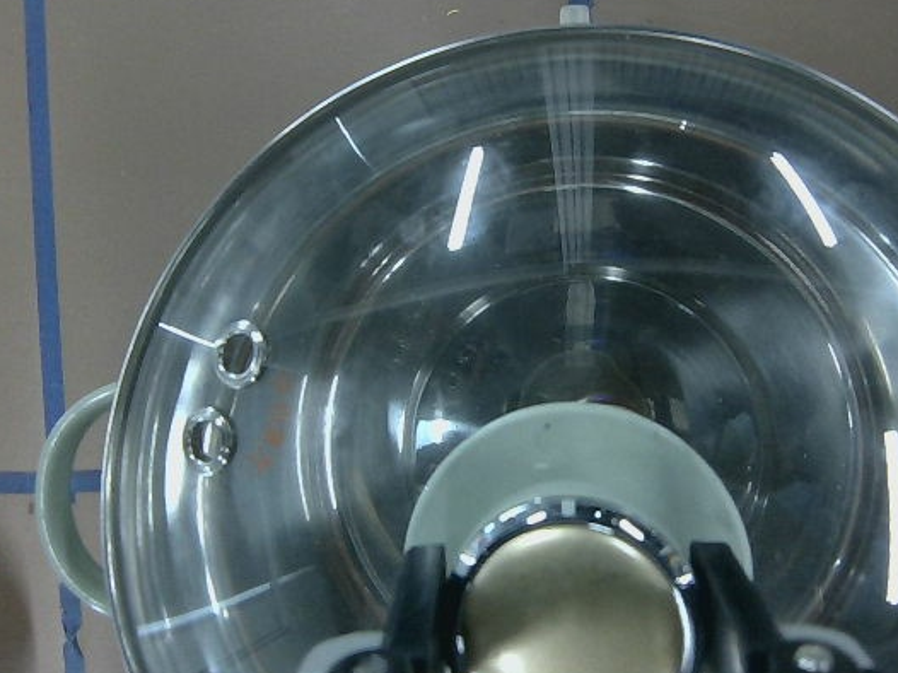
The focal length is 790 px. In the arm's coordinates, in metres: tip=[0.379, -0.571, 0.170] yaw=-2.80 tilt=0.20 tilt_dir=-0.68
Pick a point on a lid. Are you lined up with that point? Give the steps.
Lid: at (600, 216)
Going straight down, the gripper lands at: (565, 588)
Gap right in the picture ≈ 0.009 m
Gap up in the picture ≈ 0.089 m
Picture right, in the arm's axes = (cos(yaw), sin(yaw)) = (cos(-2.80), sin(-2.80)) = (-0.942, -0.335)
Picture up, in the arm's axes = (-sin(yaw), cos(yaw)) = (0.335, -0.942)
Move = gap right × picture right + gap up × picture up = 0.009 × (-0.942, -0.335) + 0.089 × (0.335, -0.942) = (0.021, -0.087) m
New position = tip + move = (0.379, -0.571) + (0.021, -0.087) = (0.400, -0.658) m
Distance to move = √(0.021² + (-0.087)²) = 0.089 m
Lined up (within 0.02 m)? 0.089 ≥ 0.02, so no
